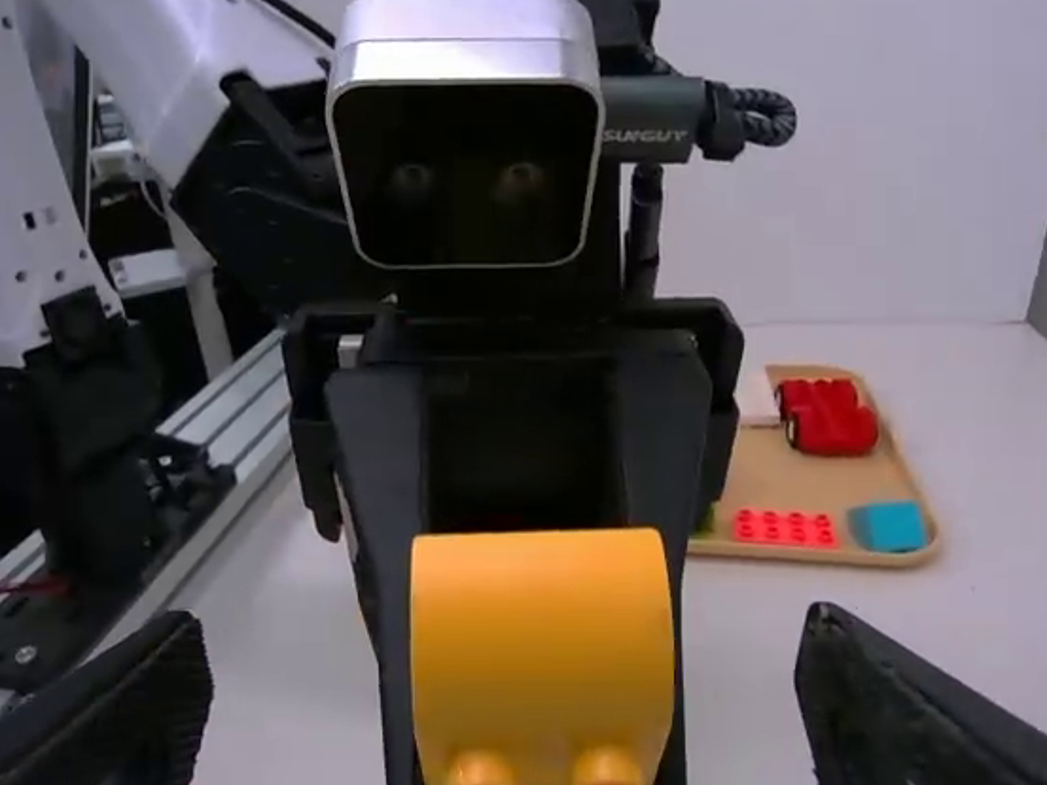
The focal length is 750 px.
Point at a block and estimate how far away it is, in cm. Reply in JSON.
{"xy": [544, 653], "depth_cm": 8.6}
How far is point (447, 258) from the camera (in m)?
0.138
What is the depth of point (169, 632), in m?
0.085
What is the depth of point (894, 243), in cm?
73.8
